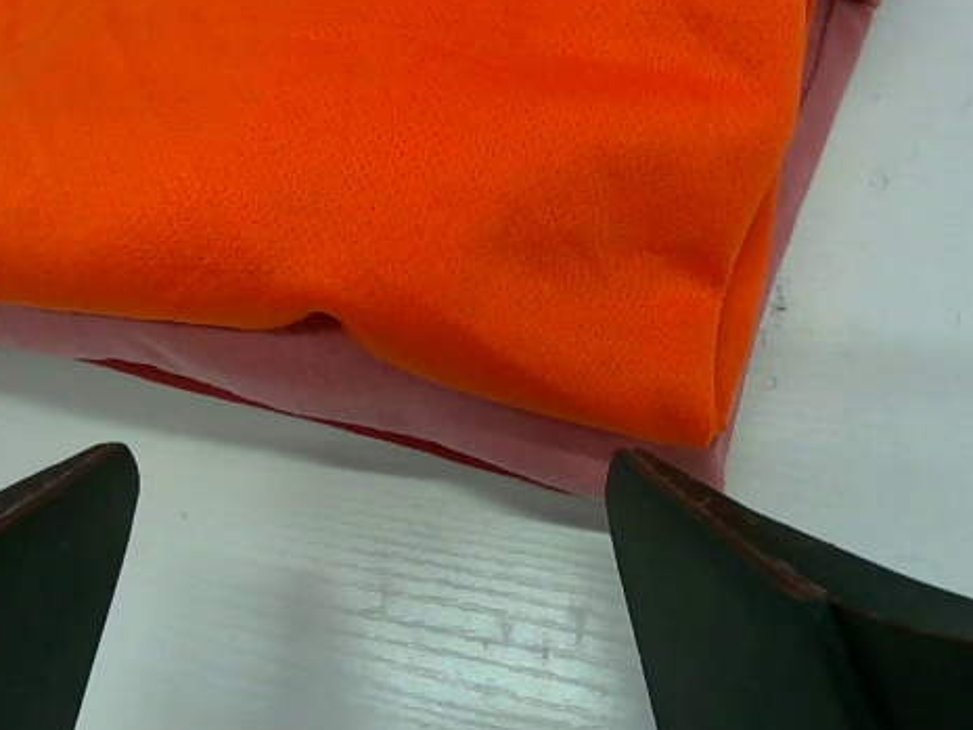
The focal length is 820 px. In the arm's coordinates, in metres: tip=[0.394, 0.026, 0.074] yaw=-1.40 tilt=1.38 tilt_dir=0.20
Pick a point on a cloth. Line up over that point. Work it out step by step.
Cloth: at (457, 107)
Spot straight below the gripper: (417, 554)
Error right in the image ≈ 0.021 m
Error up in the image ≈ 0.055 m
Image right, in the arm's axes = (cos(yaw), sin(yaw)) = (cos(-1.40), sin(-1.40)) = (0.170, -0.985)
Image up, in the arm's axes = (-sin(yaw), cos(yaw)) = (0.985, 0.170)
Move = error right × image right + error up × image up = 0.021 × (0.170, -0.985) + 0.055 × (0.985, 0.170) = (0.058, -0.011) m
New position = tip + move = (0.394, 0.026) + (0.058, -0.011) = (0.452, 0.015) m
Length of the move = √(0.058² + (-0.011)²) = 0.059 m
Lined up to begin with (within 0.02 m)? 0.059 ≥ 0.02, so no
